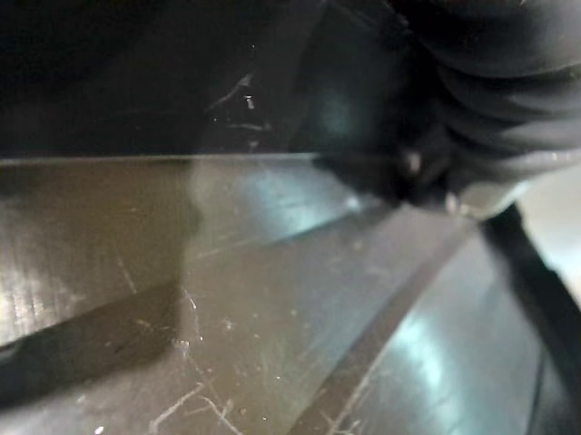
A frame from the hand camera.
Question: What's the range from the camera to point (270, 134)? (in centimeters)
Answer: roughly 14.1 centimeters

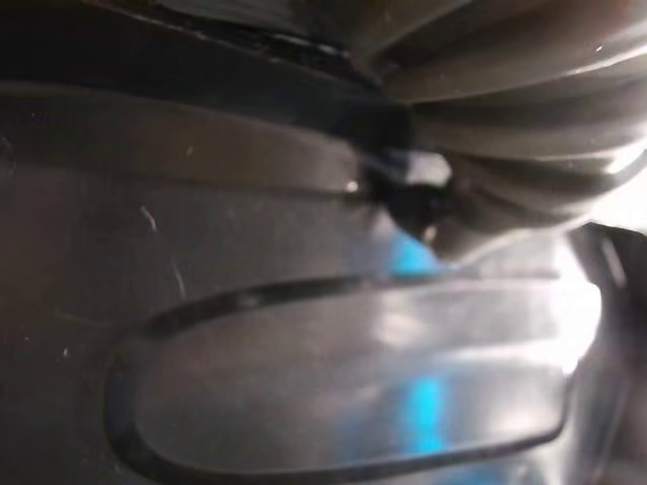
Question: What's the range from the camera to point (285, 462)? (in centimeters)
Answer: roughly 10.6 centimeters

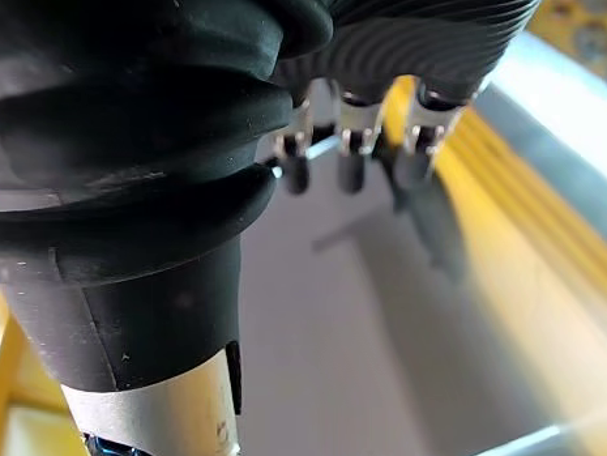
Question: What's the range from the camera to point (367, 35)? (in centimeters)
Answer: roughly 9.5 centimeters

